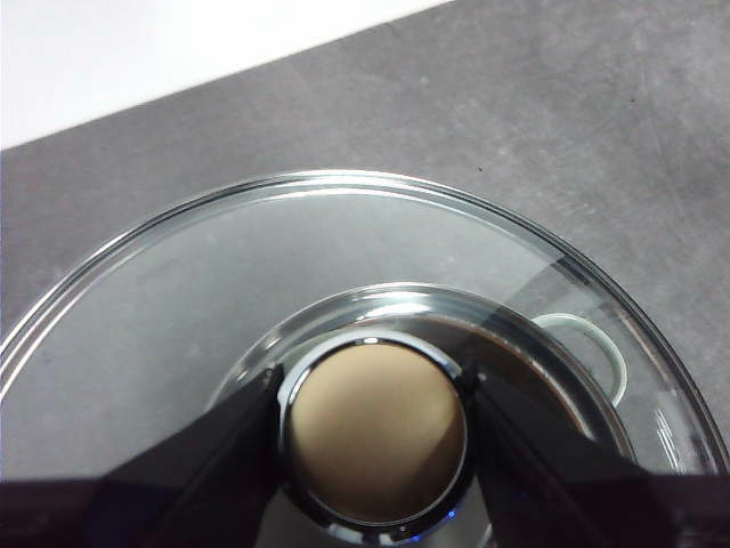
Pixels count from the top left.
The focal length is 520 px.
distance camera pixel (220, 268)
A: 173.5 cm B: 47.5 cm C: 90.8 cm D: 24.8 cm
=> B
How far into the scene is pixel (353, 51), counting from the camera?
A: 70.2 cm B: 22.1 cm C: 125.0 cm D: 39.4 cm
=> A
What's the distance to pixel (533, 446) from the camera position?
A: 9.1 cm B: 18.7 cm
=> A
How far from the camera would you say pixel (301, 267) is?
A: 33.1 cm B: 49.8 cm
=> B
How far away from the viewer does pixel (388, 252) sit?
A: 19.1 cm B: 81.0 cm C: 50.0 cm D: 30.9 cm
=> C
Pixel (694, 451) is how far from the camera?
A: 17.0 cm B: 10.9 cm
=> A
